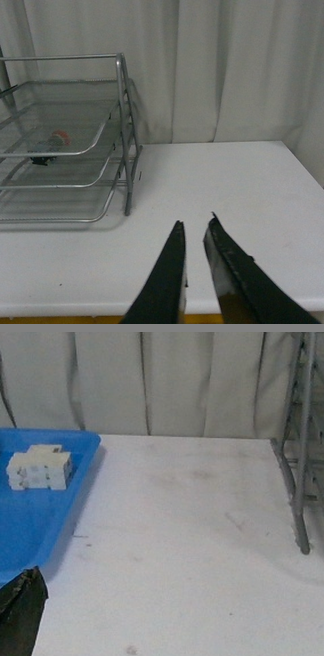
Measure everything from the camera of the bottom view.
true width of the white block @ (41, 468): 8.3cm
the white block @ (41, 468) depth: 59.7cm
